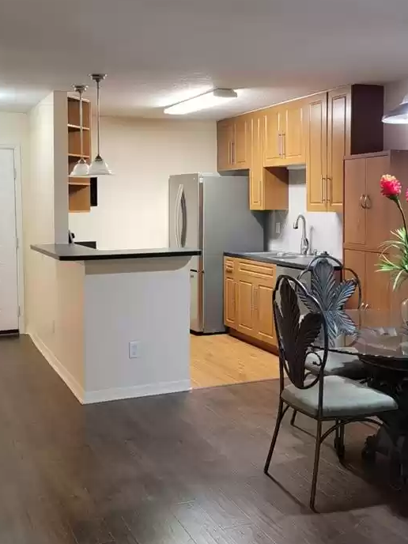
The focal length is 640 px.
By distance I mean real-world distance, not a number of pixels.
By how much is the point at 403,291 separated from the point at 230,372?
5.10 feet

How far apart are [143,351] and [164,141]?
323 cm

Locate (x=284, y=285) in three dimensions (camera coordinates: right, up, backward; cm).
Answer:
(40, -7, -322)

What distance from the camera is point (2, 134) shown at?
6493 mm

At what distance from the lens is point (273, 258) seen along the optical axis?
6.13 metres

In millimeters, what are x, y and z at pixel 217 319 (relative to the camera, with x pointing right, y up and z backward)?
(144, -496, -6890)

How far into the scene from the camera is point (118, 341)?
183 inches

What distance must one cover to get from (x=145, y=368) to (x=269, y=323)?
1667 mm

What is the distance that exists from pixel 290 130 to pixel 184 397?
107 inches

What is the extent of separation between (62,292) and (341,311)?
2387 millimetres

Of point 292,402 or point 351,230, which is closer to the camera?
point 292,402

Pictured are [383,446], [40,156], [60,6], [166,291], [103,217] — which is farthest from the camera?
[103,217]

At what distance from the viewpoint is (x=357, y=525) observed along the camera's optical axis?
115 inches

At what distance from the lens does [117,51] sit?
12.7 feet

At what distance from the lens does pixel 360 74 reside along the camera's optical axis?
4.75m

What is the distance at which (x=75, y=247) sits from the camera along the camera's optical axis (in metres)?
5.13

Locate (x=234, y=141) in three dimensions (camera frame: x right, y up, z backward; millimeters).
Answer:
(334, 1446, -6997)

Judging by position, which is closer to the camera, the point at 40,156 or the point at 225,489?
the point at 225,489

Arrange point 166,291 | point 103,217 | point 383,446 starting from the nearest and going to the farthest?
point 383,446, point 166,291, point 103,217

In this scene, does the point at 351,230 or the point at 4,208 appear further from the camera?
the point at 4,208

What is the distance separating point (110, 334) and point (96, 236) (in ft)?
8.68

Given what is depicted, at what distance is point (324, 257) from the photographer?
4497 millimetres

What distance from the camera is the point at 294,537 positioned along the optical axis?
111 inches
